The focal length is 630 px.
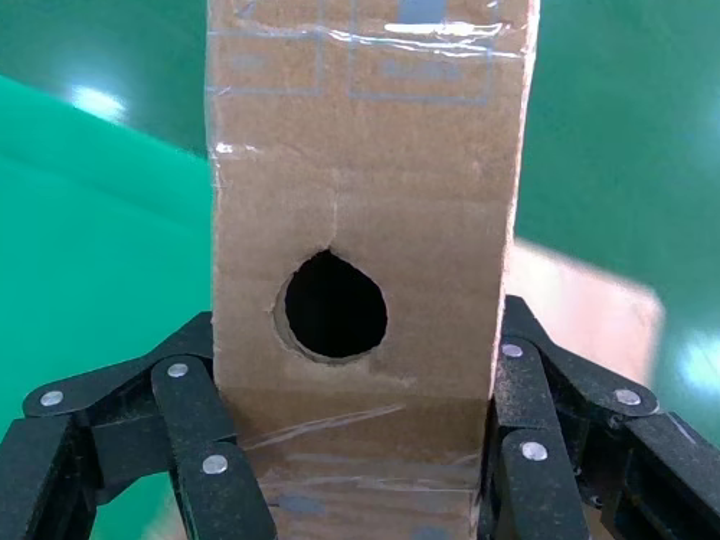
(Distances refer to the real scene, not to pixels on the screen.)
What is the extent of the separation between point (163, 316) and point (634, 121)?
0.485m

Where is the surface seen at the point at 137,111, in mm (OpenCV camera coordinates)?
(-207, -147, 576)

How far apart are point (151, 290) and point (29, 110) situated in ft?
0.679

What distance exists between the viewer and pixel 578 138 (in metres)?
0.613

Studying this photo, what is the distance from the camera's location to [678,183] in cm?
61.3

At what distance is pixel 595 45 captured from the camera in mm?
638

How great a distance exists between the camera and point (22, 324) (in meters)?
0.525

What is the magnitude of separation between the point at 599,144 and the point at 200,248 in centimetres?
39.2

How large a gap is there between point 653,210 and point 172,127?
46.1 centimetres

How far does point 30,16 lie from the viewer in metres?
0.587

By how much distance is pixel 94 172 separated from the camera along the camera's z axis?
559 millimetres

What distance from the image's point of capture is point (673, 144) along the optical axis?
622 millimetres

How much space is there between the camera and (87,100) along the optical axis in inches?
22.63

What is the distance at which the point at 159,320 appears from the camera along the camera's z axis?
0.537 meters

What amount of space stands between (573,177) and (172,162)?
378 millimetres

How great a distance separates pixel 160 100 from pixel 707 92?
541mm

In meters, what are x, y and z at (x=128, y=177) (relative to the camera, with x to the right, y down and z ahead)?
(-0.209, -0.083, 0.561)

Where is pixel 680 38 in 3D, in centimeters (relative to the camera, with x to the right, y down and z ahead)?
(32.9, -23.8, 64.9)
